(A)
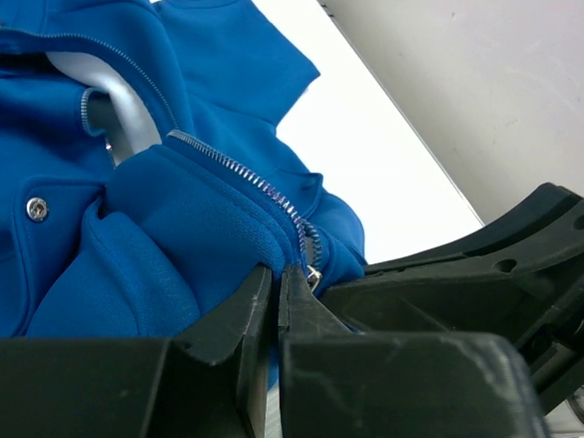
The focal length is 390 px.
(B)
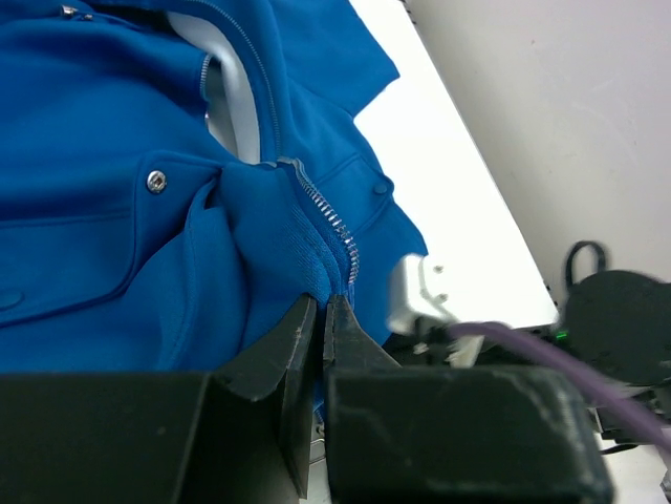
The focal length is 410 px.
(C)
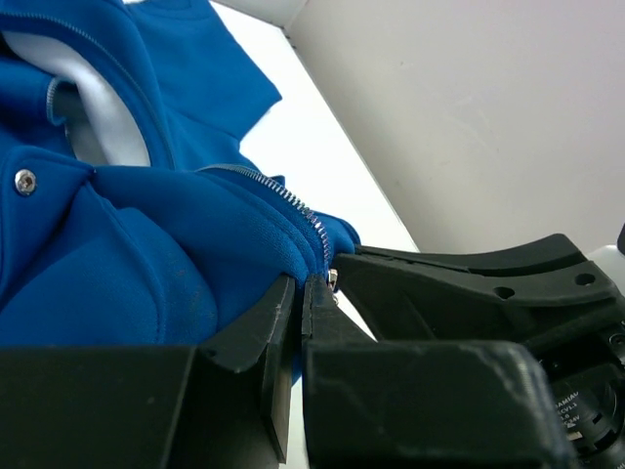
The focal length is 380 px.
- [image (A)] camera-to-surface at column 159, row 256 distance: 16 centimeters.
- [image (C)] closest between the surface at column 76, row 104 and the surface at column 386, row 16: The surface at column 76, row 104.
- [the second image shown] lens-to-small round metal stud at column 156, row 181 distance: 23 centimeters.
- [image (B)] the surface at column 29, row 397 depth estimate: 3 centimeters.
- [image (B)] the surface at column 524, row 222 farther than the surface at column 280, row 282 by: 66 centimeters.
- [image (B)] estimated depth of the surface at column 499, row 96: 79 centimeters.
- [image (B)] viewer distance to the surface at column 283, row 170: 15 centimeters.
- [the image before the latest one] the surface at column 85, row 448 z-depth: 3 centimeters.
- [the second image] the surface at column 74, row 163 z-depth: 28 centimeters.
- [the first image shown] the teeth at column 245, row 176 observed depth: 15 centimeters.
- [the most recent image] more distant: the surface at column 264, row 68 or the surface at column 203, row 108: The surface at column 264, row 68.
